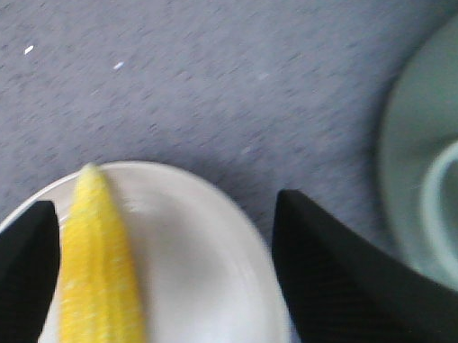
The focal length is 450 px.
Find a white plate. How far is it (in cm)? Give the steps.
Position in the image: (211, 293)
Endpoints: (138, 271), (261, 238)
Size in the image = √((261 - 138)² + (271 - 238)²) = 127 px
Physical size ≈ 8.0 cm
Depth = focal length × physical size / size in the image = 450 × 8.0 / 127 = 28.3 cm
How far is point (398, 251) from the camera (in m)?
0.29
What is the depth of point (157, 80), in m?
0.33
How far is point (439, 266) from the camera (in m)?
0.25
